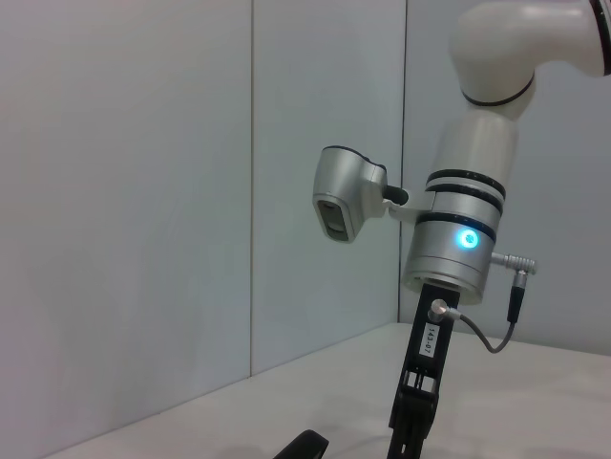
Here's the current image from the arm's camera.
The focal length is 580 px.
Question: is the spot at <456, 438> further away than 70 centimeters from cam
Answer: nope

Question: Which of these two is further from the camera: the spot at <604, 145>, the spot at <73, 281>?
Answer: the spot at <604, 145>

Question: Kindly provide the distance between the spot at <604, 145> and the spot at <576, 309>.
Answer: 23.6 centimeters

